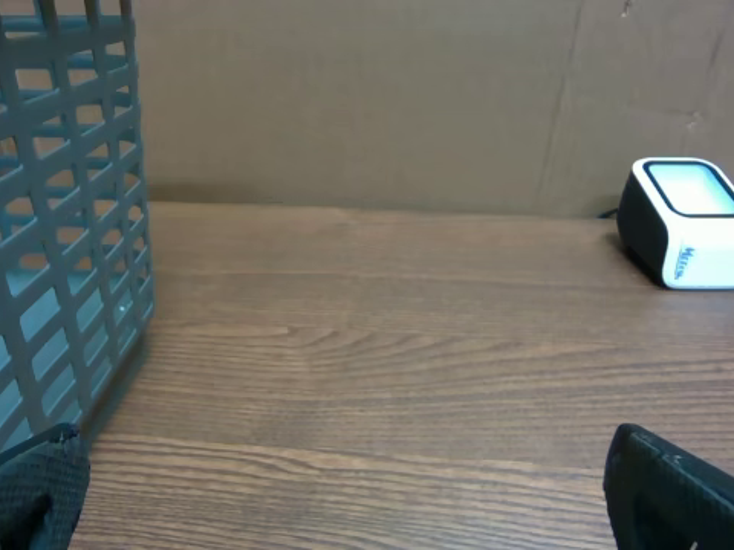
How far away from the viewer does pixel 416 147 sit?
58.5 cm

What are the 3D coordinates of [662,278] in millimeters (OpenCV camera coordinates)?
(271, 4, 469)

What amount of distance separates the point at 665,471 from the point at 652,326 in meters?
0.396

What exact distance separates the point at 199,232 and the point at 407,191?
0.252 m

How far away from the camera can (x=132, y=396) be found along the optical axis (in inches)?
12.97

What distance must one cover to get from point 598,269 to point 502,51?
0.248m

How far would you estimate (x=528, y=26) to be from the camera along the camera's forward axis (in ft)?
1.695

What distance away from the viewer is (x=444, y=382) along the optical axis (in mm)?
356

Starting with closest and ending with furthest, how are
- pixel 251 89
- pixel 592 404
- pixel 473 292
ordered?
1. pixel 592 404
2. pixel 473 292
3. pixel 251 89

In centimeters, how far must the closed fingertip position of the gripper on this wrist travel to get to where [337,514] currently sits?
19.4

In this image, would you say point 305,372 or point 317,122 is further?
point 317,122

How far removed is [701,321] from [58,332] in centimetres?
47.8

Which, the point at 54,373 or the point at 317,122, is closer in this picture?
the point at 54,373

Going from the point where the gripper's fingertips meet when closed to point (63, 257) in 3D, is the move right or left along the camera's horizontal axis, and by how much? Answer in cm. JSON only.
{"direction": "left", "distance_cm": 13.3}

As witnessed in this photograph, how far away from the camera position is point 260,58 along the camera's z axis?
1.787 feet

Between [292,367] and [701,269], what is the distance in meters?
0.374

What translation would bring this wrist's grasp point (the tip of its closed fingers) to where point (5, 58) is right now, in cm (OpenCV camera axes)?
(-12.6, -11.3, 7.8)

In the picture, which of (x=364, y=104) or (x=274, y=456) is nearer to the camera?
(x=274, y=456)

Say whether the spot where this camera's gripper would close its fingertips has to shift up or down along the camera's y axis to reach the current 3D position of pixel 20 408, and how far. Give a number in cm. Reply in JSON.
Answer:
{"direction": "down", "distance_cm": 2.3}

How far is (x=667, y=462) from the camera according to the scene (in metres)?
0.079

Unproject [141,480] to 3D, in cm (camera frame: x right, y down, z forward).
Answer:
(-12.9, 11.7, 27.4)

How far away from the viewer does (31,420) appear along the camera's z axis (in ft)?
0.681

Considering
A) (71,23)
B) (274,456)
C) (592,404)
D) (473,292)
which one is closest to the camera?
(71,23)

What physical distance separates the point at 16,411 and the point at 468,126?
1.664 ft

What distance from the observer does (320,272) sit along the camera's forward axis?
0.485 meters

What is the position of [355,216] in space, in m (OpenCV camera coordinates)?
(-0.015, -0.071, 0.600)

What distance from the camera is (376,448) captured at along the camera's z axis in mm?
303
